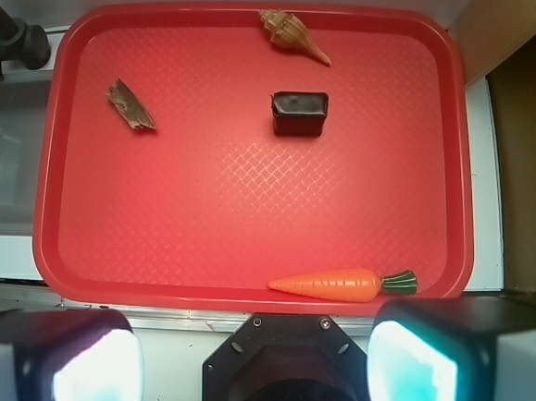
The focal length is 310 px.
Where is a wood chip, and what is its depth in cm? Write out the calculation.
Pixel: (130, 105)
Edges: (121, 115), (139, 102)
Span in pixels = √((139 − 121)² + (115 − 102)²) = 22 px
Real span ≈ 2.2 cm
Distance from the camera = focal length × real span / span in pixels = 310 × 2.2 / 22 = 31.0 cm
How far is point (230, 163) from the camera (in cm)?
30.0
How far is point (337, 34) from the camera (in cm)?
31.1
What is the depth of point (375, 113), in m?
0.303
